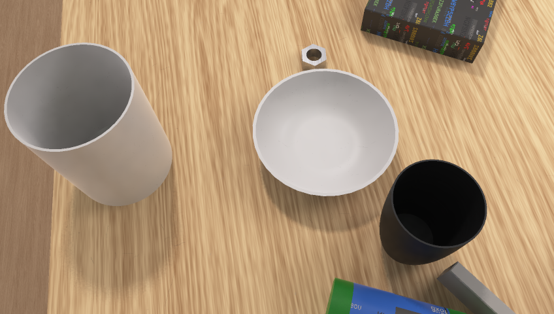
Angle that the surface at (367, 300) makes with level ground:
25 deg
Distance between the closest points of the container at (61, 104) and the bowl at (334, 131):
8.3 centimeters
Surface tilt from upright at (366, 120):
51 deg
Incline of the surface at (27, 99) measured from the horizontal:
90 deg
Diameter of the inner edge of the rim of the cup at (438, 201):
6.3 centimeters
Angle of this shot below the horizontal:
64 deg
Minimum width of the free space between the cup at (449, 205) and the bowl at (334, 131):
2.2 centimeters
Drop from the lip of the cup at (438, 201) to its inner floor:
9.5 centimeters
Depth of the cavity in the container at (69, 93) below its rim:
11.7 centimeters
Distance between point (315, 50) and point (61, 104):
25.9 centimeters
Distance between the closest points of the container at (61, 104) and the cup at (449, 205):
20.0 centimeters
